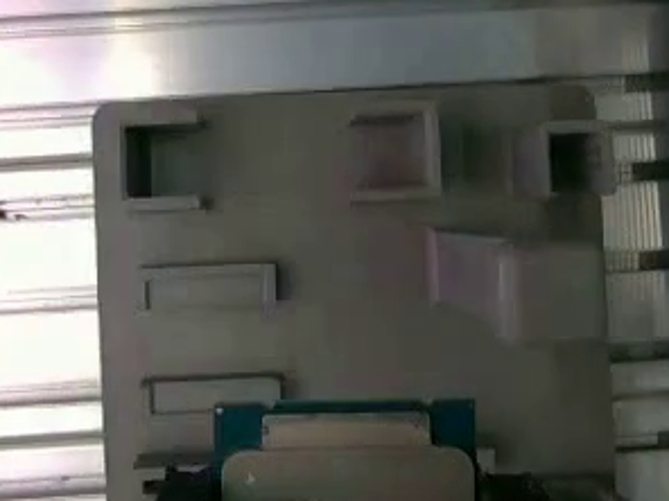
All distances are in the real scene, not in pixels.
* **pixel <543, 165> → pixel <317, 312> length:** 4.4 in.
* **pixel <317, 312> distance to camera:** 15.2 in.
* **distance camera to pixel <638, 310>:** 15.9 in.
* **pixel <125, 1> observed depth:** 14.8 in.
